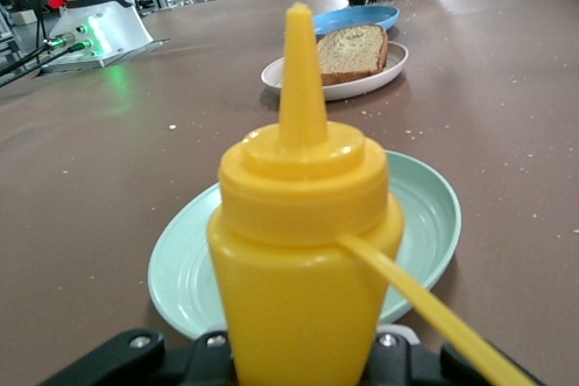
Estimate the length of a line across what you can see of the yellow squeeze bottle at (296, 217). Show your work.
True size ≈ 3.7 cm
Edge pixels: (222, 203), (401, 237)
Apparent size = √((401 − 222)² + (237 − 203)²) = 182 px
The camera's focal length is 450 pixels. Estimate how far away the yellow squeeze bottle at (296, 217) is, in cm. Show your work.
Depth = focal length × true size ÷ apparent size = 450 × 3.7 ÷ 182 = 9.1 cm
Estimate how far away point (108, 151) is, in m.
0.517
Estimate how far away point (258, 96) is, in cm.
61.2
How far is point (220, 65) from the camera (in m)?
0.778
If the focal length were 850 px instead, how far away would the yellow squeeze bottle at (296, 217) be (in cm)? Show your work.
Depth = focal length × true size ÷ apparent size = 850 × 3.7 ÷ 182 = 17.3 cm
